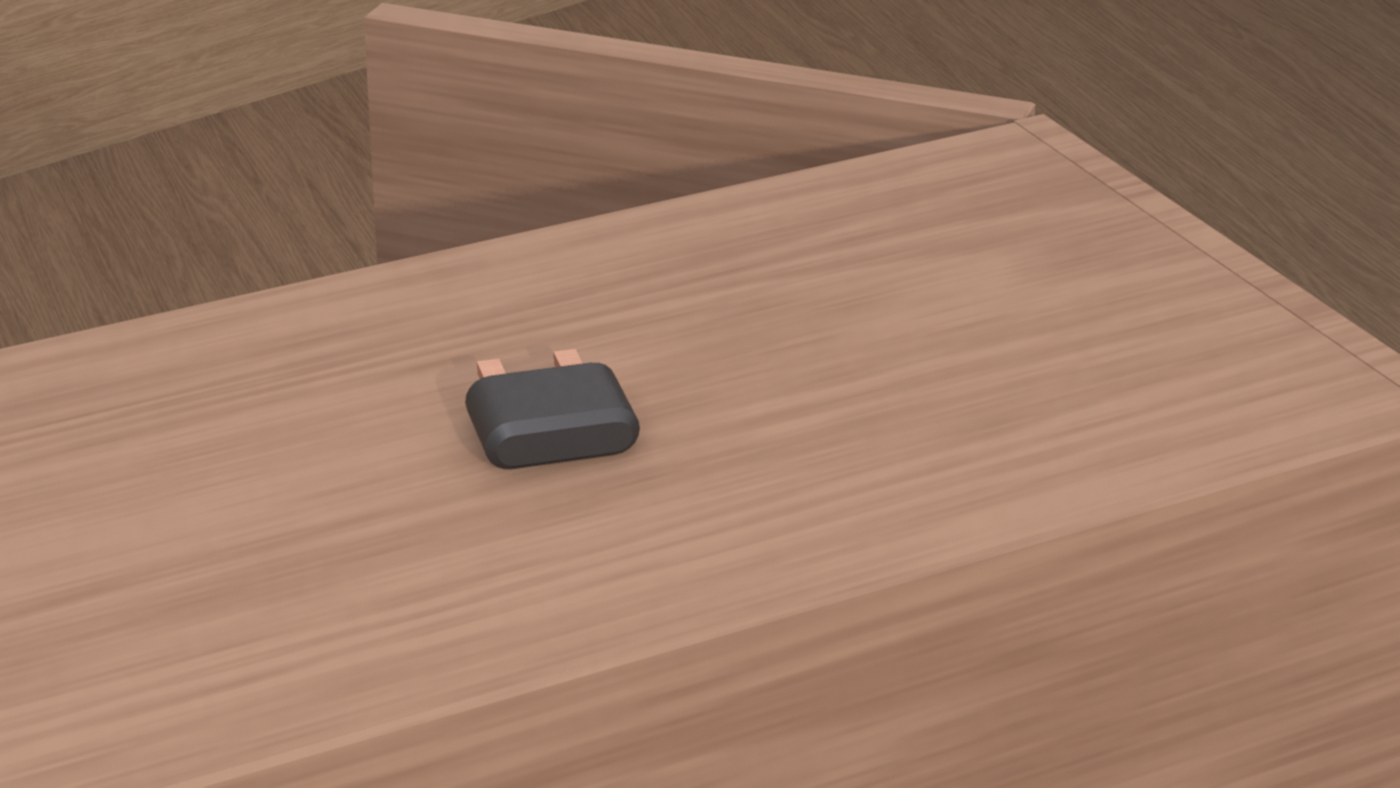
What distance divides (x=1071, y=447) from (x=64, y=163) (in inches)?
131.03

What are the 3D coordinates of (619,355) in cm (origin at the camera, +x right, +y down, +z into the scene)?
(-2.3, -1.1, 86.2)

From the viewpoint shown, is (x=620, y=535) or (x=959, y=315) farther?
(x=959, y=315)

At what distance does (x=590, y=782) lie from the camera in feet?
2.428

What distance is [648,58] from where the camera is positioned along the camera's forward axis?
1.047 metres

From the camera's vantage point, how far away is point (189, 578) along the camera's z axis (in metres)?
0.760

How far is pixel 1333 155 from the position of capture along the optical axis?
158.99 inches

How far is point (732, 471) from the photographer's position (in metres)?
0.806

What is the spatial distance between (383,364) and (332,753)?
183 mm

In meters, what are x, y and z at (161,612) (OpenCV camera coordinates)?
(-0.134, 0.054, 0.746)

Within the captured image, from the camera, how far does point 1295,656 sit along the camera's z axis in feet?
2.771

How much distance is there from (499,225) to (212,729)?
42.4 centimetres

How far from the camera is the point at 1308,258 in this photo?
3774 mm

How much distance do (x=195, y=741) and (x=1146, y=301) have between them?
33.4 centimetres

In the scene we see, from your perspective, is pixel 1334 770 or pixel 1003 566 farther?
pixel 1334 770

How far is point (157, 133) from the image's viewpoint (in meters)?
4.076

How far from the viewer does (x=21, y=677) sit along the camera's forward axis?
0.722 meters

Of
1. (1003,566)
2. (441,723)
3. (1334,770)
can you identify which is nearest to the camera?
(441,723)

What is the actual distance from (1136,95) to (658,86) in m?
3.232

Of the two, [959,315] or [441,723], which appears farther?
[959,315]

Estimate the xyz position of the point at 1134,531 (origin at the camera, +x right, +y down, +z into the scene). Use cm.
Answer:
(11.5, 3.6, 79.1)

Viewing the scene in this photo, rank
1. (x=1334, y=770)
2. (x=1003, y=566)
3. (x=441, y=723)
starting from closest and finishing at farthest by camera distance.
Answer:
(x=441, y=723) < (x=1003, y=566) < (x=1334, y=770)

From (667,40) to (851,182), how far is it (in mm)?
3434
